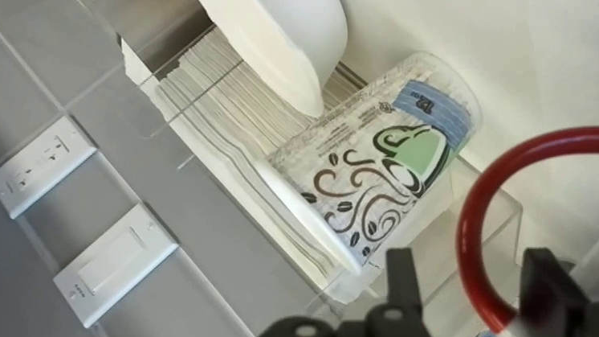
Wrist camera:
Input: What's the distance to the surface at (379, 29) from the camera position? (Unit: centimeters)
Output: 35.3 cm
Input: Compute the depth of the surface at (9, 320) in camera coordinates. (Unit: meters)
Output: 0.594 m
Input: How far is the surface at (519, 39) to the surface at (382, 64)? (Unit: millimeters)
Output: 149 mm
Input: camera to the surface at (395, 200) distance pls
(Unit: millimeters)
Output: 315 mm
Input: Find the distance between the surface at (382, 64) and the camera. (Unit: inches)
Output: 15.2 in
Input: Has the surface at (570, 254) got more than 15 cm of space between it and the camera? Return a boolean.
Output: true
